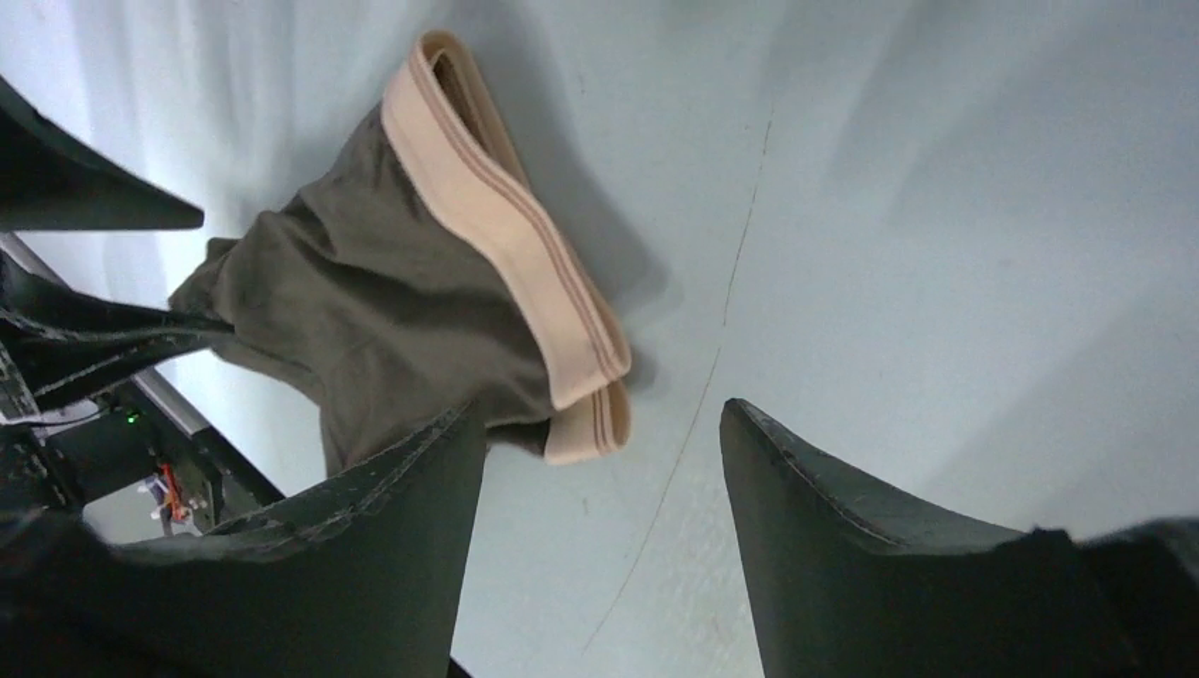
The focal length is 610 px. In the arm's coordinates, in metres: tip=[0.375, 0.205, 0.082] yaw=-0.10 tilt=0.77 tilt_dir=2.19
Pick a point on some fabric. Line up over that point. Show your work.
Fabric: pixel (406, 297)
Spot straight below the gripper: (712, 338)
Offset right in the picture ≈ -0.136 m
Offset up in the picture ≈ -0.003 m
Picture right, in the arm's axes = (cos(yaw), sin(yaw)) = (cos(-0.10), sin(-0.10)) = (0.995, -0.100)
Picture up, in the arm's axes = (-sin(yaw), cos(yaw)) = (0.100, 0.995)
Move = offset right * picture right + offset up * picture up = -0.136 * (0.995, -0.100) + (-0.003) * (0.100, 0.995) = (-0.136, 0.011) m
Target = tip + move = (0.375, 0.205) + (-0.136, 0.011) = (0.239, 0.216) m
Length of the move = sqrt((-0.136)^2 + 0.011^2) = 0.136 m
Lined up already (within 0.02 m)? 0.136 >= 0.02, so no
